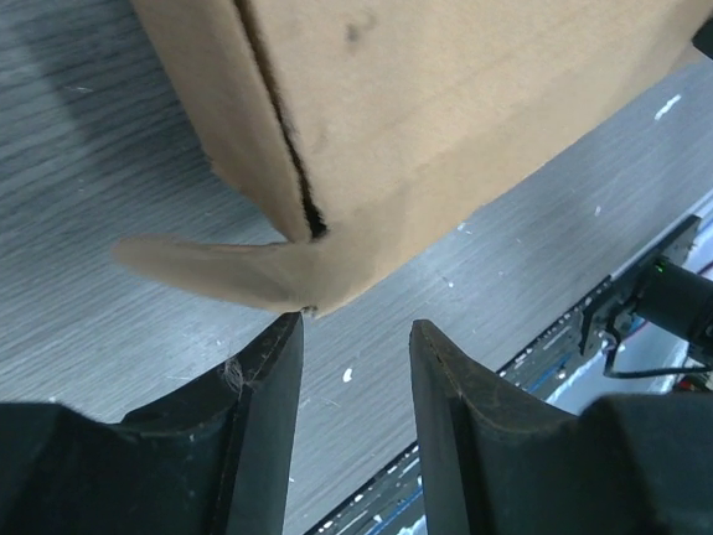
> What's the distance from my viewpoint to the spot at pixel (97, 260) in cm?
15.0 cm
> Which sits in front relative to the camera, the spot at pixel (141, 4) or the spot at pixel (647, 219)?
The spot at pixel (141, 4)
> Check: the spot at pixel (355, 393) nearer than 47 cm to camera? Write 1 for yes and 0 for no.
1
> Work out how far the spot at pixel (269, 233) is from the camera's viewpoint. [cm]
18.6 cm
